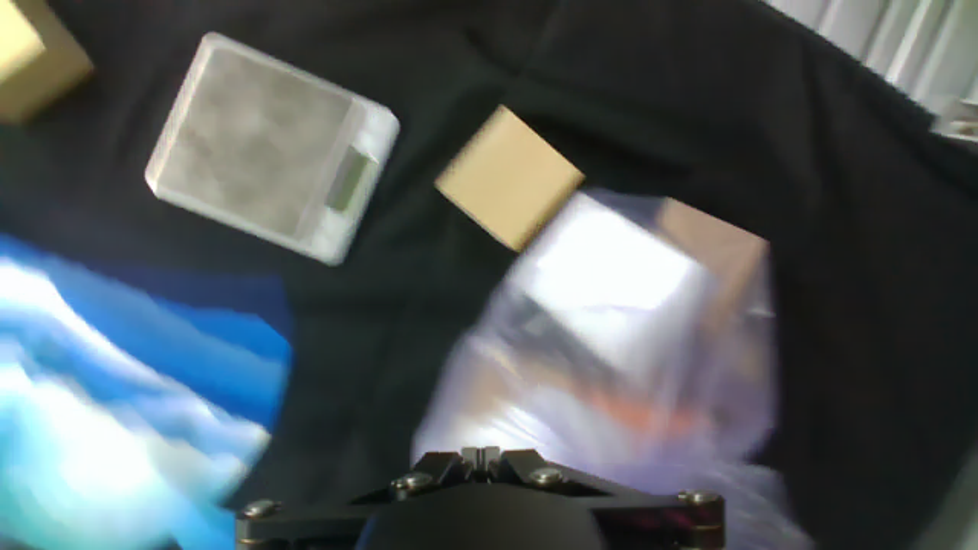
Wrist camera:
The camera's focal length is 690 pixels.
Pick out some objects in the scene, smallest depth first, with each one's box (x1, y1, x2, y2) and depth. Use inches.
clear plastic bag: [414, 192, 808, 548], 13.8 in
brown cardboard box: [657, 200, 767, 333], 15.3 in
brown cardboard box: [0, 0, 92, 124], 15.4 in
brown cardboard box: [436, 107, 584, 251], 15.7 in
white digital scale: [145, 34, 399, 266], 17.1 in
blue plastic bag: [0, 237, 290, 550], 17.6 in

